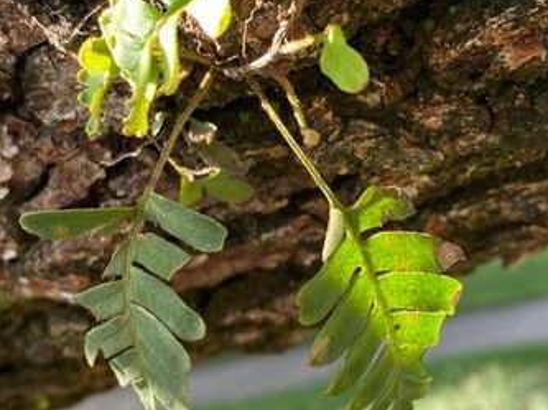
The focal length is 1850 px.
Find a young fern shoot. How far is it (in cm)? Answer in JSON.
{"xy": [361, 254], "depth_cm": 31.2}
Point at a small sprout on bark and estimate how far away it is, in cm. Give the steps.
Pixel: (343, 61)
Edge pixels: (326, 28), (357, 91)
Span in pixels = sqrt((357 - 326)^2 + (91 - 28)^2) = 70 px
Real span ≈ 1.1 cm
Distance = focal length * real span / span in pixels = 1850 * 1.1 / 70 = 29.1 cm
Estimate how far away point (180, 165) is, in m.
0.34
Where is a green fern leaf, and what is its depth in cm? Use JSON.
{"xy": [379, 307], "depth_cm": 31.5}
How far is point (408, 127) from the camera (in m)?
0.34
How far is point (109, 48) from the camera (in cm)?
29.9
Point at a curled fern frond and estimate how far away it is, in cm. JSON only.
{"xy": [150, 308], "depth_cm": 32.0}
